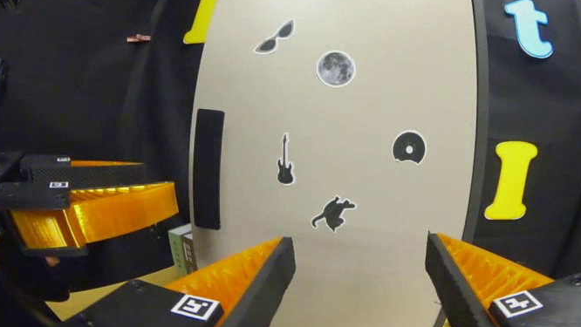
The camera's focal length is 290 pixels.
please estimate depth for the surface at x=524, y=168 ~27 centimeters.
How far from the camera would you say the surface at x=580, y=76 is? ~21 centimeters.
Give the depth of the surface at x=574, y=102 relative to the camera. ~22 centimeters.
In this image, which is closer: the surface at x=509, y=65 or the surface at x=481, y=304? The surface at x=481, y=304.
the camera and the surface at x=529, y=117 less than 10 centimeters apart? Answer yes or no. No.
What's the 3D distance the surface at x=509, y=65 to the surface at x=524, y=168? ~16 centimeters.
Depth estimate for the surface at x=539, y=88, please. ~24 centimeters.
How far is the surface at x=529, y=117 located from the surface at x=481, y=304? ~33 centimeters.
